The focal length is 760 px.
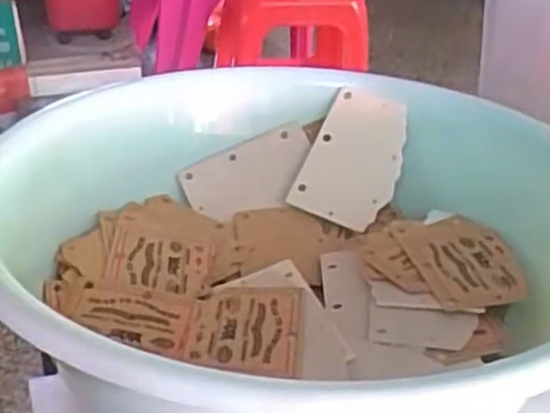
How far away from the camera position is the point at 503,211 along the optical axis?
1.392ft

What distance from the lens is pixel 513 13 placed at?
0.519m

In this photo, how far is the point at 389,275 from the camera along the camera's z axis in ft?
1.290

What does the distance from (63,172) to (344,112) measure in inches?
6.97

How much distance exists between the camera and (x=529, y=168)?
0.418 m

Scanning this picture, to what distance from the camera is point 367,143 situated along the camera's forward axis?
0.468m

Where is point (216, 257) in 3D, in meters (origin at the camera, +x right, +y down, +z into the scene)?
(-0.033, 0.028, 0.424)

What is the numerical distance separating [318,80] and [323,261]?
0.425ft

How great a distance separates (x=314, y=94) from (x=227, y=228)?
4.12 inches

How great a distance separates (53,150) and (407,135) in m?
0.211

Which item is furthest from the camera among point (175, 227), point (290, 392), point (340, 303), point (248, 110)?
point (248, 110)

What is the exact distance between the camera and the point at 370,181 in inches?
18.04

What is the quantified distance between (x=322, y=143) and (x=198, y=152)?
0.079 metres

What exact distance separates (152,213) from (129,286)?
7.7 centimetres

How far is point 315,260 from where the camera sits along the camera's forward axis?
42.8cm

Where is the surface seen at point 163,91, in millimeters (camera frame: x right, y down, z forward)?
(-69, -71, 467)

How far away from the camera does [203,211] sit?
0.474 metres

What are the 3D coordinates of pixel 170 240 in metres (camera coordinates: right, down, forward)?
(-0.059, 0.019, 0.427)

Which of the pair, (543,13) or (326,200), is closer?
(326,200)

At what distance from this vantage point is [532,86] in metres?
0.546

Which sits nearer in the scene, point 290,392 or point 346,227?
point 290,392

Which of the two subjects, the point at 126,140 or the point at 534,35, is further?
the point at 534,35

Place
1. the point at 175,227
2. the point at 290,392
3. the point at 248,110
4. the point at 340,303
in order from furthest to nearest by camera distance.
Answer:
the point at 248,110 → the point at 175,227 → the point at 340,303 → the point at 290,392
